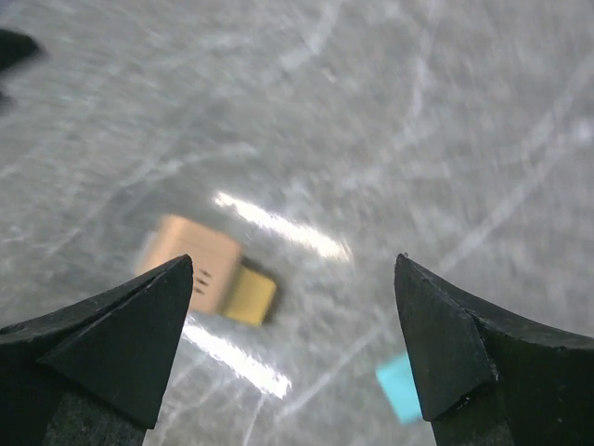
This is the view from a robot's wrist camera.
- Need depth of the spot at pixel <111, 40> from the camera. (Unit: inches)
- That's 18.0 in.
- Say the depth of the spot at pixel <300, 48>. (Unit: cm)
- Around 39.2 cm.
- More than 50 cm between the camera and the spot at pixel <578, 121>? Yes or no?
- no
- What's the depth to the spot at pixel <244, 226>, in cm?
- I'd estimate 34.8 cm.
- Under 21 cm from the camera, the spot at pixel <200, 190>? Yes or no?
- no
